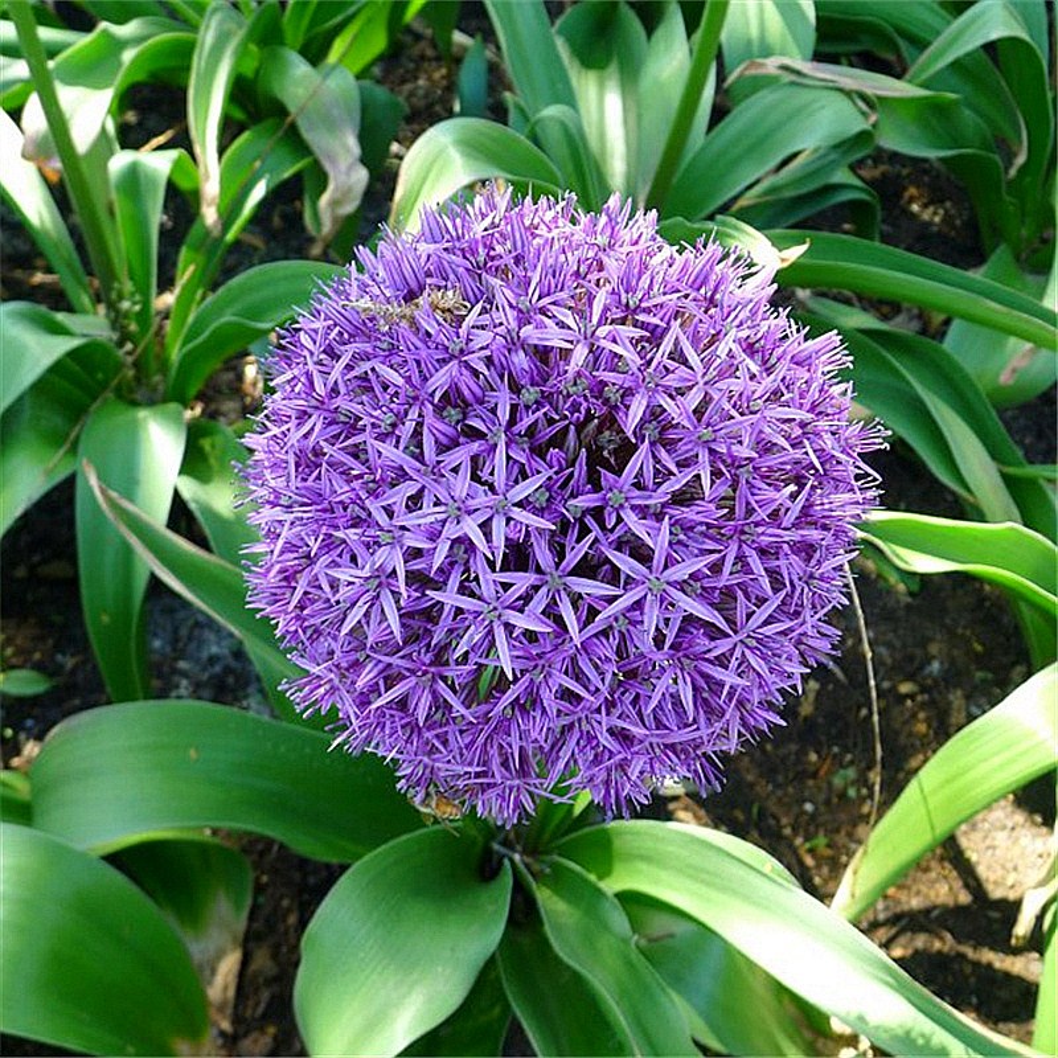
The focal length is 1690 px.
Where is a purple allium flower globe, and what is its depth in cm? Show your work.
Pixel: (553, 507)
Endpoints: (257, 549), (876, 443)
Span in the image = √((876 − 257)² + (549 − 443)²) = 628 px
Physical span ≈ 16.1 cm
Distance from the camera = focal length × physical span / span in the image = 1690 × 16.1 / 628 = 43.3 cm
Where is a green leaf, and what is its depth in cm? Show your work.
Pixel: (210, 780)
Endpoints: (33, 765), (406, 799)
Span in the image = √((406 − 33)² + (799 − 765)²) = 375 px
Physical span ≈ 11.7 cm
Distance from the camera = focal length × physical span / span in the image = 1690 × 11.7 / 375 = 52.7 cm
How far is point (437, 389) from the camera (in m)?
0.426
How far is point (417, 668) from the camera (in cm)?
43.1
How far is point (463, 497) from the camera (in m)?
0.416
